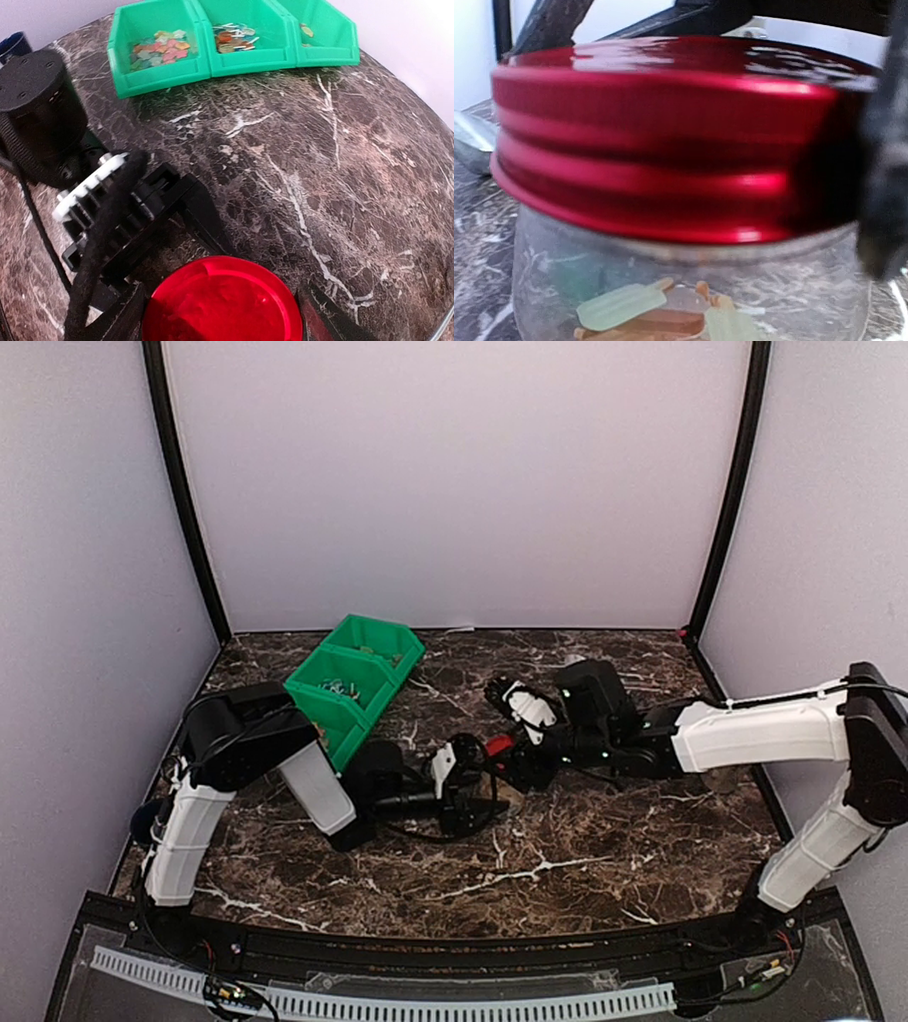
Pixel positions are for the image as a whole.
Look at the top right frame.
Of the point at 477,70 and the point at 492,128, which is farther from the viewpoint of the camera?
the point at 477,70

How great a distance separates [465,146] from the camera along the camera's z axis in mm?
261

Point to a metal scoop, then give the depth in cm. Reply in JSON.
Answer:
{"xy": [459, 137], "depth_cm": 26.1}

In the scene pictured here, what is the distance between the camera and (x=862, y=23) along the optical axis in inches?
3.24

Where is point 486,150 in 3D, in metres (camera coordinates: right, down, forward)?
(-0.169, -0.020, 0.268)

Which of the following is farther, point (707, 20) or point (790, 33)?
point (790, 33)

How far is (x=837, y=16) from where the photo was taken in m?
0.086

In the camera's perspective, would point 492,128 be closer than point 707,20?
No

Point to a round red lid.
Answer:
(680, 136)

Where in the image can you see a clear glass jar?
[689, 286]

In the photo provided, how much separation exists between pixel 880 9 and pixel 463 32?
67.7 cm

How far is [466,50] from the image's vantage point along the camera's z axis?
1.770ft

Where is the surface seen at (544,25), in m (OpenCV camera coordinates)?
(-0.029, -0.031, 0.065)

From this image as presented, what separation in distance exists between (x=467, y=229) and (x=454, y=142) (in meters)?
0.090

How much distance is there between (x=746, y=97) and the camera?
0.115 feet

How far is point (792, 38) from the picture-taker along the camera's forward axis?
524mm

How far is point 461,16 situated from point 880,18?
67.6cm

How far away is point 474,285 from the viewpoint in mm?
169

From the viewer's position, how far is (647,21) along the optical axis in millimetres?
95

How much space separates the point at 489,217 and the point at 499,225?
0.056ft
